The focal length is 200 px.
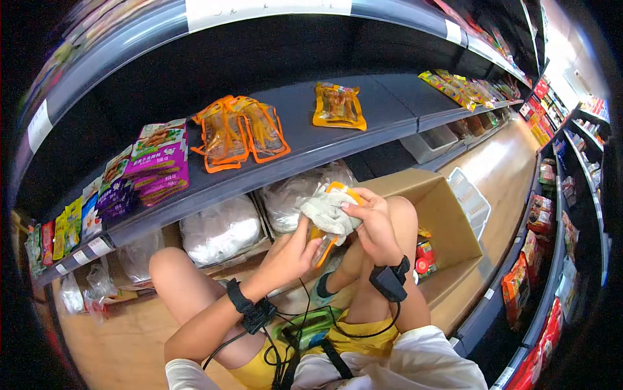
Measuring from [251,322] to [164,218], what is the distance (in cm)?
29.7

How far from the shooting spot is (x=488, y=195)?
101.2 centimetres

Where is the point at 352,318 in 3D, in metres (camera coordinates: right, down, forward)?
(0.089, 0.290, 0.371)

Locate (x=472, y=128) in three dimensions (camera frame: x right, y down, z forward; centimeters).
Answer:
(117.4, -44.1, 107.1)

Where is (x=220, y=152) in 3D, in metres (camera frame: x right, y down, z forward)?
(-0.173, -0.067, 0.342)

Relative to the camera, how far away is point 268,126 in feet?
1.342

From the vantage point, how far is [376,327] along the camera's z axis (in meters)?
0.319

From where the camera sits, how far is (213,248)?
476 millimetres

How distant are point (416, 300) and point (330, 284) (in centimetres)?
33.7

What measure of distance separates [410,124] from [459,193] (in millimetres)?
811

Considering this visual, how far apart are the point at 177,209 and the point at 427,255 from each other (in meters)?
0.875

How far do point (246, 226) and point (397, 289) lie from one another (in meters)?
0.396

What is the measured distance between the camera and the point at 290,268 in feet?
0.947

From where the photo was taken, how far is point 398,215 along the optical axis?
0.354 m

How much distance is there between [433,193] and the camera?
62.3 centimetres

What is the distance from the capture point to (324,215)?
30.1cm

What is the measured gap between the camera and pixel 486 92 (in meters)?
0.807
